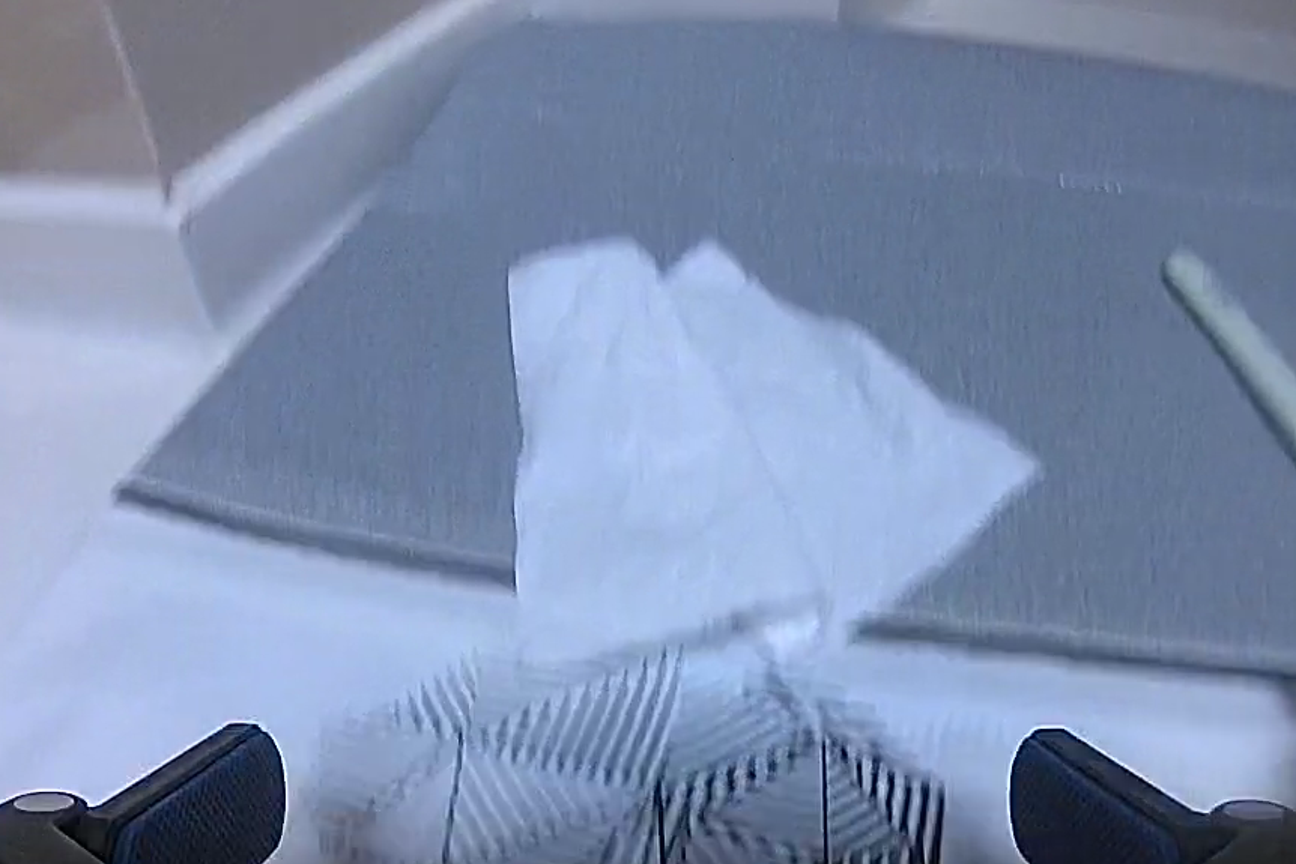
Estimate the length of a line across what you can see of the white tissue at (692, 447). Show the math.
Actual span ~ 12.0 cm
Opposite edges: (522, 452), (1009, 439)
Span in the image = sqrt((1009 - 522)**2 + (452 - 439)**2) = 487 px
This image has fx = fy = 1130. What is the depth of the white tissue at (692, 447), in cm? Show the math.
Depth = focal length * actual span / span in the image = 1130 * 12.0 / 487 = 27.8 cm
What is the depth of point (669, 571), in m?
0.240
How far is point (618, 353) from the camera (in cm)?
29.0
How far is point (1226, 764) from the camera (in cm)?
18.8
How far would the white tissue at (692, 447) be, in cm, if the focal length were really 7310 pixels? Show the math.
Depth = focal length * actual span / span in the image = 7310 * 12.0 / 487 = 180.1 cm
